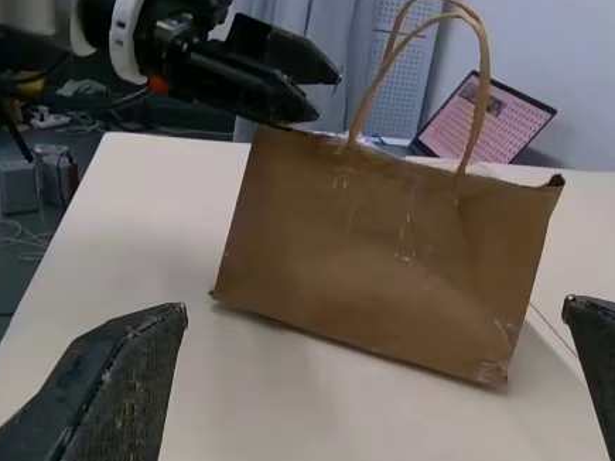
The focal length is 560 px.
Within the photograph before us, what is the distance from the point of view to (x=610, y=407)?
0.08 metres

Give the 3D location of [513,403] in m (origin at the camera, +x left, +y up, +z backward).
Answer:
(-0.127, -0.107, -0.332)

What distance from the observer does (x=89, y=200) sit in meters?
0.51

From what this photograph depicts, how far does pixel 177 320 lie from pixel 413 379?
27.3cm

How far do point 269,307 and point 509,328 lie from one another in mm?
155

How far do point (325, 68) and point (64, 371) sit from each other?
329 millimetres

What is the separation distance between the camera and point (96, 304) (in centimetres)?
36.8

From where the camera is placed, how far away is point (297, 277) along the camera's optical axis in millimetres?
364

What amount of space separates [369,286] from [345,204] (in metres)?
0.06

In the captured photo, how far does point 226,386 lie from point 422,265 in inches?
5.49

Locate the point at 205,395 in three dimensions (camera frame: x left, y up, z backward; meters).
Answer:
(0.057, -0.092, -0.305)

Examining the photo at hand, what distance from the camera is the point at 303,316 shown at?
36.5 cm

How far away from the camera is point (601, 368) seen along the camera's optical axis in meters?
0.09

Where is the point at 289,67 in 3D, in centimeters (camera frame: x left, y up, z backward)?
(1.2, 10.7, -37.3)

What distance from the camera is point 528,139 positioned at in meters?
1.02

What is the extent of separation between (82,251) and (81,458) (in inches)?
15.52

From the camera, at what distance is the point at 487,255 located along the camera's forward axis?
0.34 m

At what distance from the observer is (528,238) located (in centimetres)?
33.5
